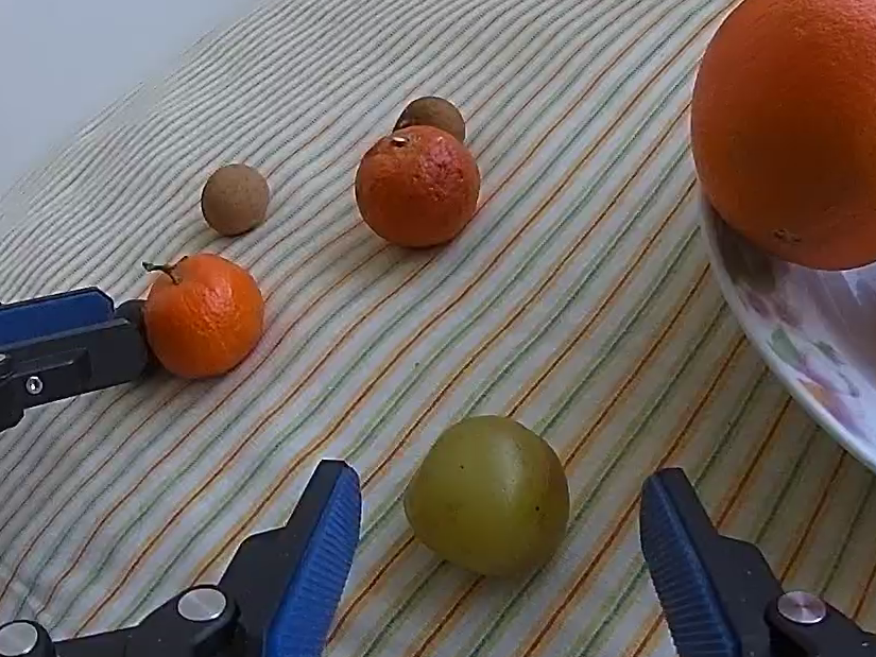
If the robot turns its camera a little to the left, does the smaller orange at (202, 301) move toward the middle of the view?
Yes.

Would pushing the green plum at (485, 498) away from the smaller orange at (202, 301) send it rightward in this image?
Yes.

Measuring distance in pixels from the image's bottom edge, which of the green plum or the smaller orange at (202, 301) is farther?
The smaller orange.

